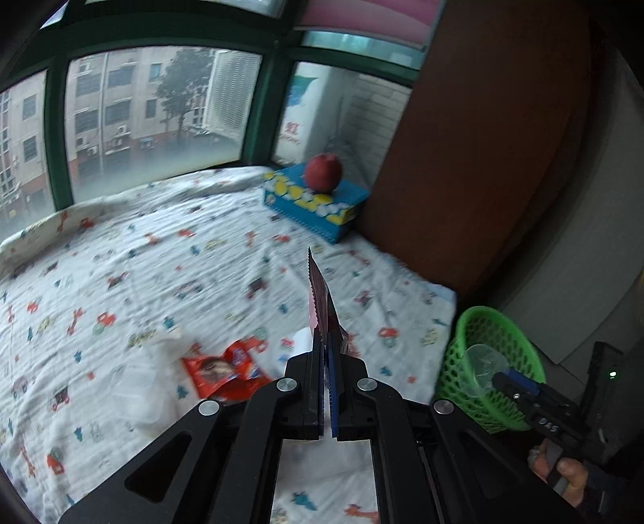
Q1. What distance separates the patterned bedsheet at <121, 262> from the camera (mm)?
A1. 341 mm.

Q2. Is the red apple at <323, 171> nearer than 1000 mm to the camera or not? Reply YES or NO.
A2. YES

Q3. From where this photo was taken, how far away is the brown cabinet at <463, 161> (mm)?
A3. 371 mm.

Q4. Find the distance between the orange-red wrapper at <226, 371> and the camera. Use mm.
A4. About 253 mm.

